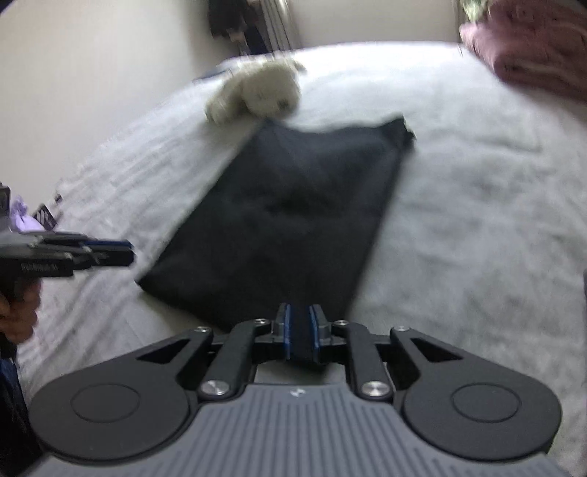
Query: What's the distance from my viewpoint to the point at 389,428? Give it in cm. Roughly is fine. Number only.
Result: 4
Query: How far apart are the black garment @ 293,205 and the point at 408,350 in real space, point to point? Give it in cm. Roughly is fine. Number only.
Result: 20
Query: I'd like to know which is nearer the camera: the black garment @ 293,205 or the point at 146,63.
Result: black garment @ 293,205
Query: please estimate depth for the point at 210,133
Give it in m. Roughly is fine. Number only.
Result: 0.55
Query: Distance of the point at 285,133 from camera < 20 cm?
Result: No
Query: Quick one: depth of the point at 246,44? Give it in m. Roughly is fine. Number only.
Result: 2.09
